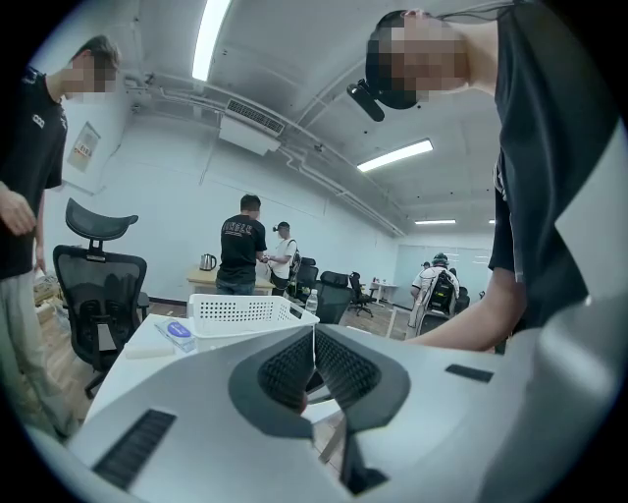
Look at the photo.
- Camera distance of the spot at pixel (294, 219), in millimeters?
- 3097 millimeters.
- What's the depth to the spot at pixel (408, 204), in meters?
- 4.406 meters.
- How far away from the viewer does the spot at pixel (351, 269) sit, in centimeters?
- 423.7 centimeters.
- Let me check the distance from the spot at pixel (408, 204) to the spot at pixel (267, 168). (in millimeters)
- 4518 millimeters.
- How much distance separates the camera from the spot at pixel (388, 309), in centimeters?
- 413.8 centimeters.
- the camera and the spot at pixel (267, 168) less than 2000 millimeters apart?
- No.
